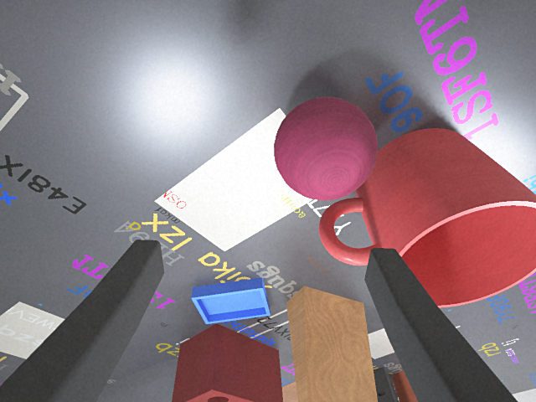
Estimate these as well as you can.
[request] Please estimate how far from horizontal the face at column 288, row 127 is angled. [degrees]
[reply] around 81°
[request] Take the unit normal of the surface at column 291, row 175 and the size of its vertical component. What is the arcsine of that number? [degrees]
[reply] around 40°
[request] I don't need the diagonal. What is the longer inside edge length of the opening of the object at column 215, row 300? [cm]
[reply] around 6.0 cm
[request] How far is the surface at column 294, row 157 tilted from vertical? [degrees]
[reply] around 40°
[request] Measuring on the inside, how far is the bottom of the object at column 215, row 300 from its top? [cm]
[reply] around 0.8 cm
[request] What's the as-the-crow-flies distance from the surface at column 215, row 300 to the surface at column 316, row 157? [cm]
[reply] around 21.4 cm
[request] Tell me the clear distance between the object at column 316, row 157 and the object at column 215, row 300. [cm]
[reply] around 13.2 cm
